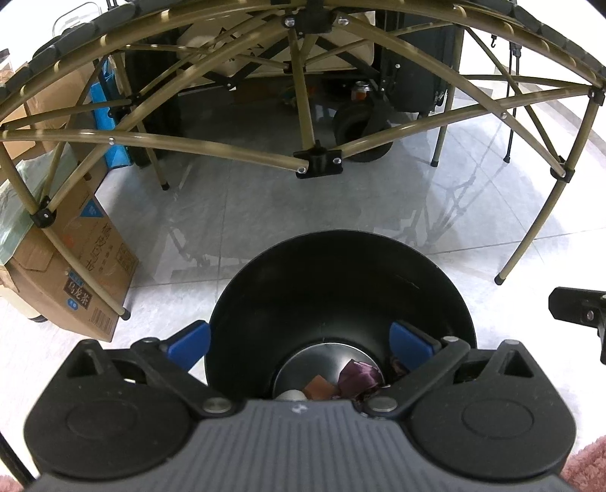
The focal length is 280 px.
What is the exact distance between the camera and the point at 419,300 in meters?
0.264

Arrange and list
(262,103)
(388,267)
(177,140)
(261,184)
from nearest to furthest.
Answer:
(177,140) → (388,267) → (261,184) → (262,103)

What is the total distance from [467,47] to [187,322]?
1.583m

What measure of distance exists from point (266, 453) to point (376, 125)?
30.02 inches

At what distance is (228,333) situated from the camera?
24.0 cm

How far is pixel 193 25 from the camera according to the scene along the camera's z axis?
484mm

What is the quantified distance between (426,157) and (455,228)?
0.304 metres

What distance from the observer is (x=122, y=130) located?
0.215 metres

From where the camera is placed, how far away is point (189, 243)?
634mm

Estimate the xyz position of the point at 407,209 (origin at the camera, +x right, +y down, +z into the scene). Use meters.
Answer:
(0.264, -0.107, 0.663)

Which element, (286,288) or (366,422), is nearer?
(366,422)

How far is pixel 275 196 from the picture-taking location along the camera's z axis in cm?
71.1

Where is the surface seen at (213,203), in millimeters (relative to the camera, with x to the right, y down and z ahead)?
(-229, -129, 710)

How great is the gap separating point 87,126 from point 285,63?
0.721 meters

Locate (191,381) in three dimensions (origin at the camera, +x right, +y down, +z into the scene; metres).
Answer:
(-0.030, 0.035, 0.067)

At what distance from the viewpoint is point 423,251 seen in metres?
0.585

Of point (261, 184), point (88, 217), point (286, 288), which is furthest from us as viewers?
point (261, 184)

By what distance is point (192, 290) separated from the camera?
0.556m

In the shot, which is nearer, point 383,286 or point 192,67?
point 192,67

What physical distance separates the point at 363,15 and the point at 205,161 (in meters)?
0.637

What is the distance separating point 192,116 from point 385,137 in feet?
3.553

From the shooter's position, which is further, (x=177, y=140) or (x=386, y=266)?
(x=386, y=266)

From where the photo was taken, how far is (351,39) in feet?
1.793
